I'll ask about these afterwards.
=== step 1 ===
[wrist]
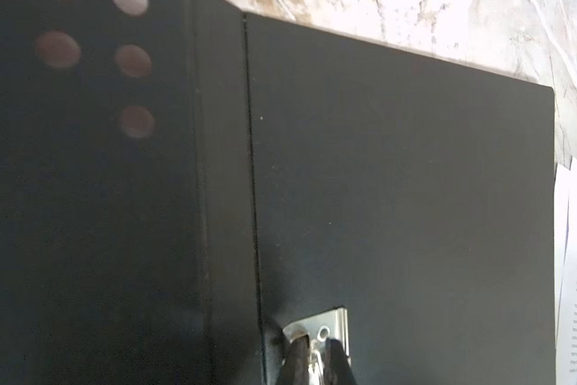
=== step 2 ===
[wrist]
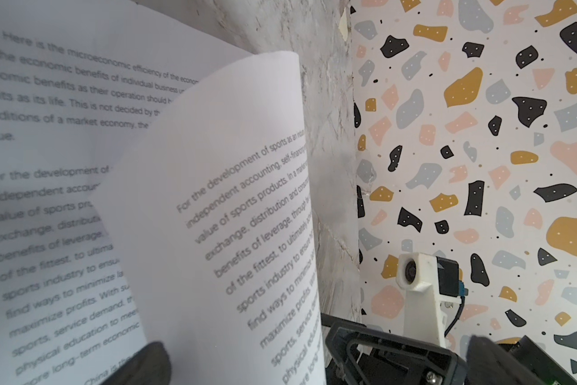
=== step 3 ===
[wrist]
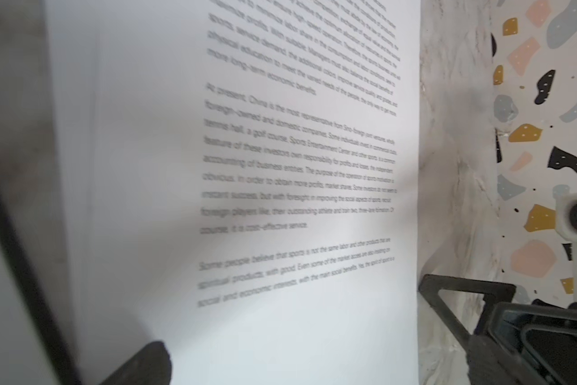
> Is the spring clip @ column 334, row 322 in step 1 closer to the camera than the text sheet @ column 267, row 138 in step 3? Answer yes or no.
yes
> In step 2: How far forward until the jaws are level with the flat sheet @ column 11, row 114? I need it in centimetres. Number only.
4.3
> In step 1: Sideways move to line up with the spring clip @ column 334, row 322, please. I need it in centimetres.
right: 0.7
